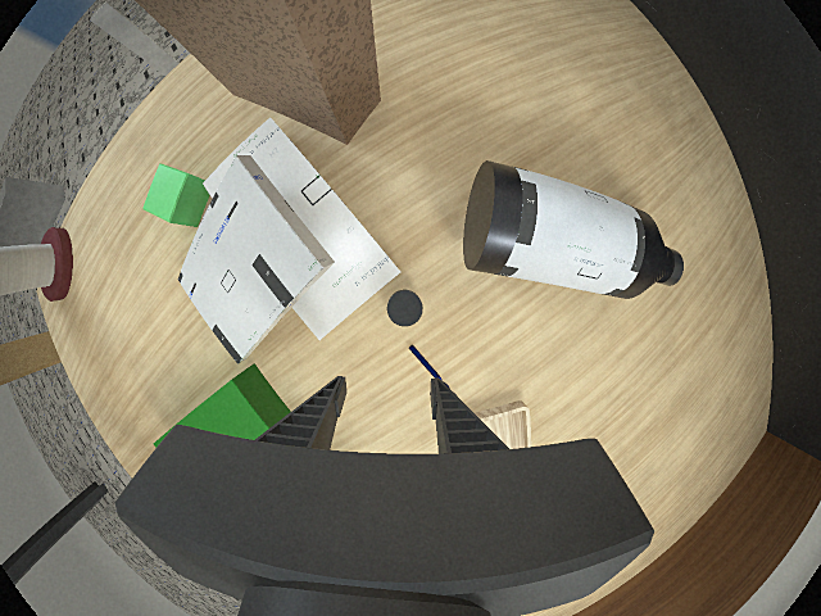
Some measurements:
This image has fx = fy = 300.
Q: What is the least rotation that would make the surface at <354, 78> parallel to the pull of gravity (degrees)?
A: 0 degrees.
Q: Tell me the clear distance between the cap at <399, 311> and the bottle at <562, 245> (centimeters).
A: 3.6 cm.
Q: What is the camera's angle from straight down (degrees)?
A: 8 degrees.
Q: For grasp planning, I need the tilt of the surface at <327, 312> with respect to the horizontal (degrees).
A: 0 degrees.
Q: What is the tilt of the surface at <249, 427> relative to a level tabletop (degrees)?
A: 0 degrees.
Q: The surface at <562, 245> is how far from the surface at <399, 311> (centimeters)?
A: 10.7 cm.
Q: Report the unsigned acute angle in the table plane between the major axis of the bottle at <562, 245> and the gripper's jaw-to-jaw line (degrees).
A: 7 degrees.
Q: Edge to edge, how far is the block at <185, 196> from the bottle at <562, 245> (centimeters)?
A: 19.4 cm.
